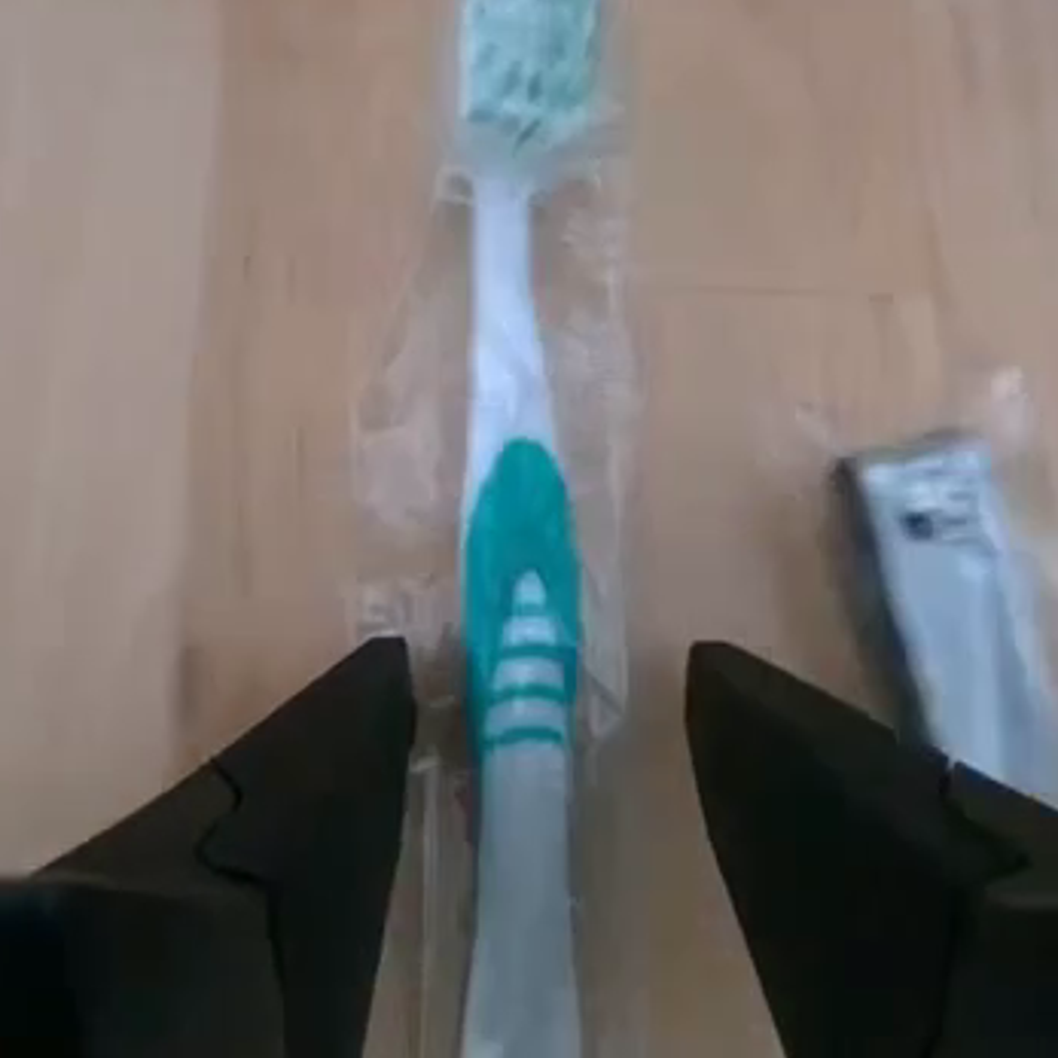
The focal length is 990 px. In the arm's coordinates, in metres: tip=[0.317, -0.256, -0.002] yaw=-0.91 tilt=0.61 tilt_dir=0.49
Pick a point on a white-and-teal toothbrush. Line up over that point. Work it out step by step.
White-and-teal toothbrush: at (513, 577)
Where the gripper would land: (554, 693)
Gap right in the image ≈ -0.006 m
Gap up in the image ≈ 0.011 m
Image right, in the arm's axes = (cos(yaw), sin(yaw)) = (cos(-0.91), sin(-0.91)) = (0.614, -0.790)
Image up, in the arm's axes = (-sin(yaw), cos(yaw)) = (0.790, 0.614)
Move = gap right × image right + gap up × image up = -0.006 × (0.614, -0.790) + 0.011 × (0.790, 0.614) = (0.005, 0.011) m
Goal = tip + move = (0.317, -0.256) + (0.005, 0.011) = (0.322, -0.245) m
Length of the move = √(0.005² + 0.011²) = 0.012 m
Lined up to begin with (within 0.02 m)? 0.012 < 0.02, so yes
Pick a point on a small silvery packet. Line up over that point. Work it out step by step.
Small silvery packet: at (949, 586)
Where the gripper would land: (554, 693)
Gap right in the image ≈ 0.039 m
Gap up in the image ≈ 0.010 m
Image right, in the arm's axes = (cos(yaw), sin(yaw)) = (cos(-0.91), sin(-0.91)) = (0.614, -0.790)
Image up, in the arm's axes = (-sin(yaw), cos(yaw)) = (0.790, 0.614)
Move = gap right × image right + gap up × image up = 0.039 × (0.614, -0.790) + 0.010 × (0.790, 0.614) = (0.032, -0.025) m
Goal = tip + move = (0.317, -0.256) + (0.032, -0.025) = (0.349, -0.281) m
Length of the move = √(0.032² + (-0.025)²) = 0.041 m
Lined up to begin with (within 0.02 m)? 0.041 ≥ 0.02, so no
